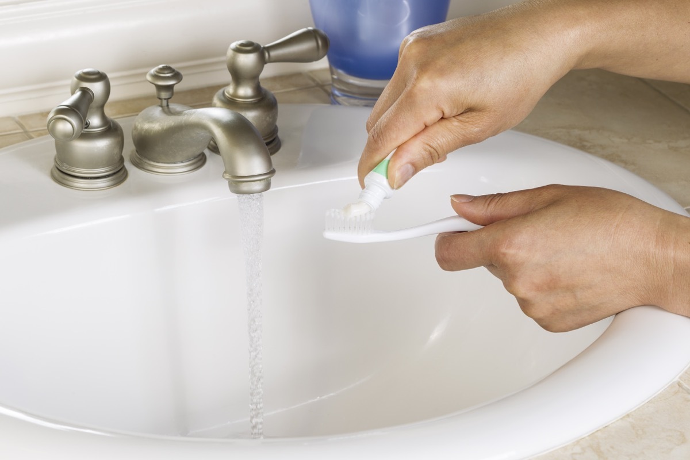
the faucet spout span across - 4.5 centimeters
longest side of the faucet base plate at <89, 180> - 5.2 centimeters
